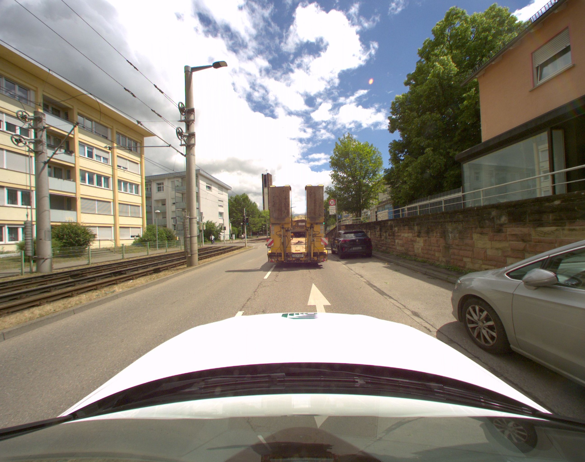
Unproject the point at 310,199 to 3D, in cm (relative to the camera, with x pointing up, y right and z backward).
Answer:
(125, 59, -906)

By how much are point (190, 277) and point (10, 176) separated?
64.1 feet

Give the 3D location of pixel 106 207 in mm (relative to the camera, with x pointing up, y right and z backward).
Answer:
(2325, -19917, -22979)

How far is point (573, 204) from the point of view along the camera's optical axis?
12.5ft

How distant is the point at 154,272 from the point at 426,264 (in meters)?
11.5

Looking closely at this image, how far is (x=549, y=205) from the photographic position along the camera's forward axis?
4155 mm

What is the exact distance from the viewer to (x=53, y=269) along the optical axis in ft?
36.5

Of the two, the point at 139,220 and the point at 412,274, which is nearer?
the point at 412,274

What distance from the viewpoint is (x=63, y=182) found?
18.9 meters

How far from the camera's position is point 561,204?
156 inches

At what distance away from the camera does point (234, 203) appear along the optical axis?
6136cm

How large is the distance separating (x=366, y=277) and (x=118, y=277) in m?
9.89

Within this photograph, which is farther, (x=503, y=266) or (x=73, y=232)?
(x=73, y=232)

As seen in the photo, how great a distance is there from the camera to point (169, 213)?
4450 centimetres

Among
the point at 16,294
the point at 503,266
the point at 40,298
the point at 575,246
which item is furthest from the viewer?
the point at 16,294

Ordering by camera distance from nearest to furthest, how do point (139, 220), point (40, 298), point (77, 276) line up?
point (40, 298) < point (77, 276) < point (139, 220)

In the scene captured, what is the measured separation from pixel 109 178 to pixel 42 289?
21.5 meters

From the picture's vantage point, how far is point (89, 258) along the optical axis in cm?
1577

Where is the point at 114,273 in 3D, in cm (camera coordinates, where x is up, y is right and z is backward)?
(-190, -804, -964)

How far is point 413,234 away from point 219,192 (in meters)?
46.5

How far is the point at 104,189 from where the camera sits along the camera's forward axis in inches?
892

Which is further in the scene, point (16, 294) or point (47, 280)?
point (47, 280)

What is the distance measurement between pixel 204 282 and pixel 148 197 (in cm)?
4854
